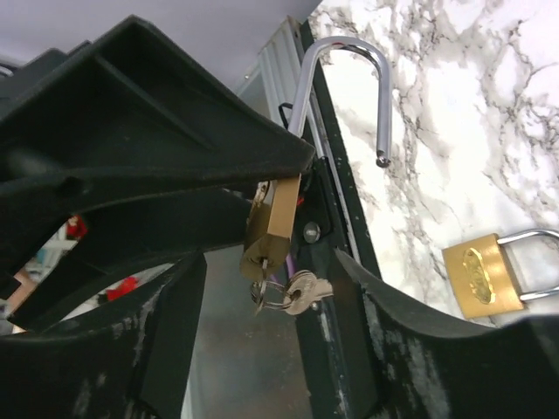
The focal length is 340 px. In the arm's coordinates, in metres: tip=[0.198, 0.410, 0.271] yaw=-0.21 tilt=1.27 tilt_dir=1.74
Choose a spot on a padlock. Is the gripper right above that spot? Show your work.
Padlock: at (484, 283)
Spot straight below the gripper: (267, 256)
Error right in the picture ≈ -0.002 m
Error up in the picture ≈ -0.012 m
Picture right, in the arm's axes = (cos(yaw), sin(yaw)) = (cos(-0.21), sin(-0.21)) = (0.978, -0.208)
Picture up, in the arm's axes = (-sin(yaw), cos(yaw)) = (0.208, 0.978)
Move = error right × picture right + error up × picture up = -0.002 × (0.978, -0.208) + (-0.012) × (0.208, 0.978) = (-0.004, -0.011) m
Goal = tip + move = (0.198, 0.410) + (-0.004, -0.011) = (0.194, 0.399) m
Distance to move = √((-0.004)² + (-0.011)²) = 0.012 m
Lined up (within 0.02 m)? 0.012 < 0.02, so yes
